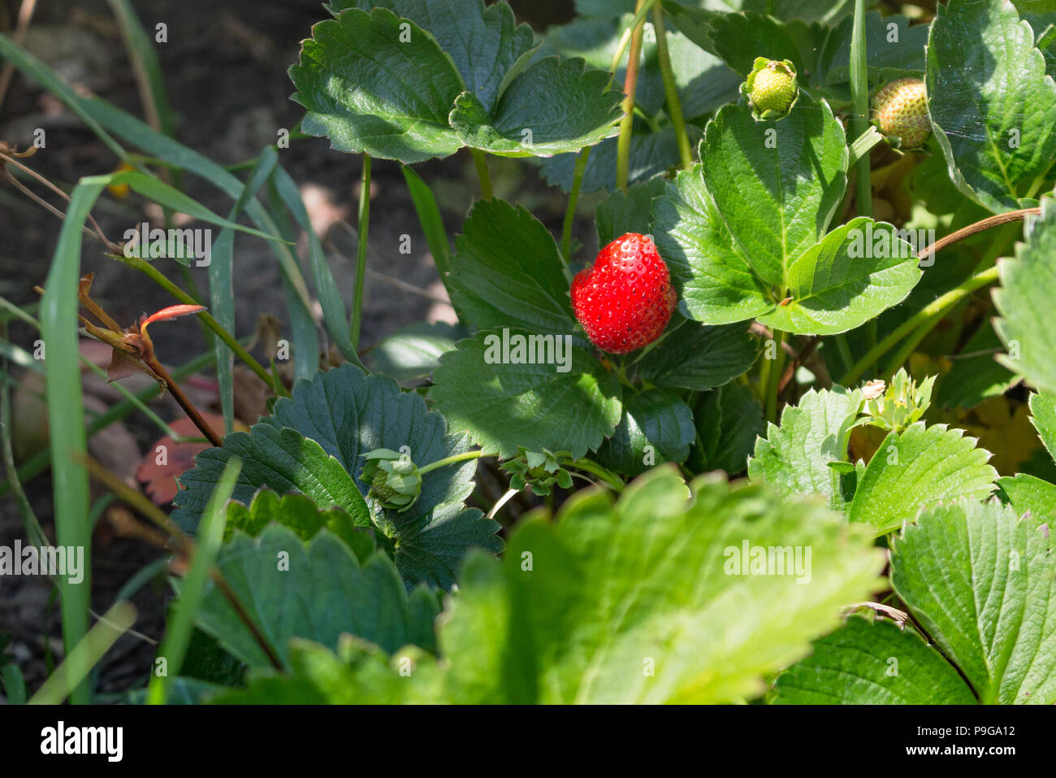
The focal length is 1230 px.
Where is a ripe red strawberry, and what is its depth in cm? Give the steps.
Location: (624, 295)
Endpoints: (609, 352), (640, 235)
Apparent size = sqrt((640 - 609)^2 + (352 - 235)^2) = 121 px
Actual size ≈ 2.8 cm
Depth = focal length * actual size / apparent size = 1230 * 2.8 / 121 = 28.5 cm
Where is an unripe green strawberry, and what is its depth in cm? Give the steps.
Location: (903, 112)
Endpoints: (893, 81), (915, 148)
Apparent size = sqrt((915 - 893)^2 + (148 - 81)^2) = 71 px
Actual size ≈ 1.7 cm
Depth = focal length * actual size / apparent size = 1230 * 1.7 / 71 = 29.5 cm
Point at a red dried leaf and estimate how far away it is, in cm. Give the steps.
Location: (173, 458)
Endpoints: (147, 493), (208, 414)
Apparent size = sqrt((208 - 147)^2 + (493 - 414)^2) = 100 px
Actual size ≈ 3.1 cm
Depth = focal length * actual size / apparent size = 1230 * 3.1 / 100 = 38.1 cm
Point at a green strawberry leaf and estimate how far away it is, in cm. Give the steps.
Location: (620, 604)
Endpoints: (245, 699), (879, 551)
Apparent size = sqrt((879 - 245)^2 + (699 - 551)^2) = 651 px
Actual size ≈ 11.1 cm
Depth = focal length * actual size / apparent size = 1230 * 11.1 / 651 = 21.0 cm
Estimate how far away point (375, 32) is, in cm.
30.3
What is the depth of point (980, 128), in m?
0.292
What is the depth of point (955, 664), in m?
0.256
